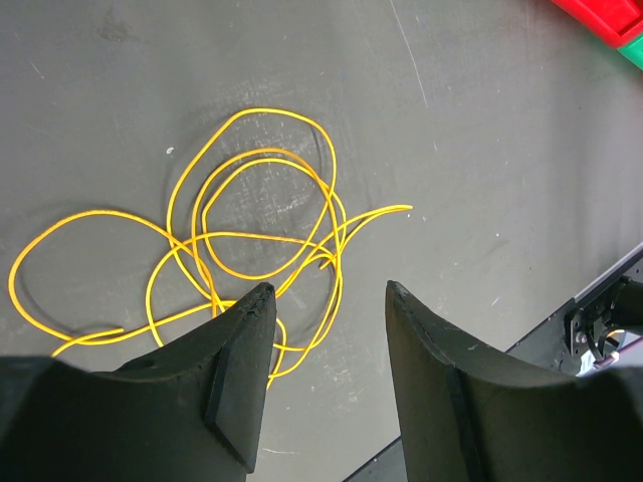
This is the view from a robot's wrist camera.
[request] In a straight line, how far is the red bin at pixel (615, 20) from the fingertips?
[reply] ~13.2 inches
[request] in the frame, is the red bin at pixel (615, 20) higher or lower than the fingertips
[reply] higher
